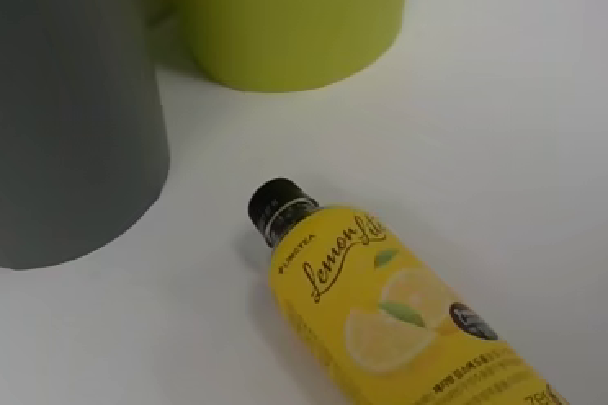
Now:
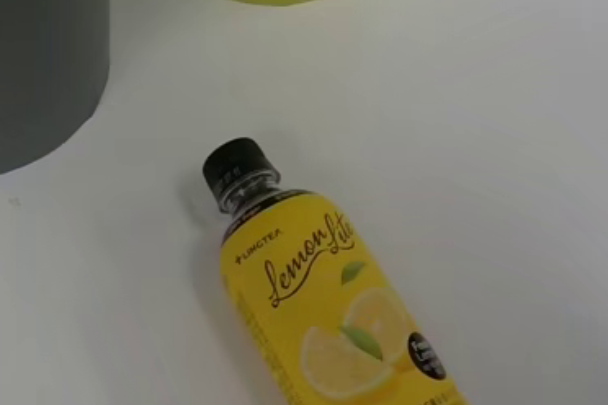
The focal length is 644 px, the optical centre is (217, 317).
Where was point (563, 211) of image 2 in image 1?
out of view
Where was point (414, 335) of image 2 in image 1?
[456, 304]
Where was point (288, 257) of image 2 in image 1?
[323, 255]
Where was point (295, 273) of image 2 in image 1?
[330, 267]
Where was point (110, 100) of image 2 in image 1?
[172, 186]
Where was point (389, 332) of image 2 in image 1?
[429, 302]
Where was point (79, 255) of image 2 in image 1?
[150, 309]
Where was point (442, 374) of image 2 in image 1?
[492, 336]
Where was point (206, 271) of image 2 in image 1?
[265, 306]
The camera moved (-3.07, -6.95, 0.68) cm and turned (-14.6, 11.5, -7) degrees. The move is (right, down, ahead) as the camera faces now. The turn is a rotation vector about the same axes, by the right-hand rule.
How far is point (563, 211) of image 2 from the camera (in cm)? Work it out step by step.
Same point in image 1: out of view, so can't triangulate
Depth by eye ≈ 33.8 cm
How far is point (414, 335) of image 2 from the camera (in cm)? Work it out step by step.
Same point in image 1: (456, 304)
Lens distortion: small
Without the rotation = (456, 304) rotated by (14.6, -11.5, 7) degrees = (332, 162)
Parallax in y = 162 - 335 = -173 px
Pixels from centre = 162 - 317 = -155 px
Depth = (focal length × move down - pixels from centre × move ahead) / parallax = (644 × (-6.95) - (-155) × 0.68) / (-173) = (-4475.8 - (-105.4)) / (-173) = -4370.4 / (-173) = 25.3 cm
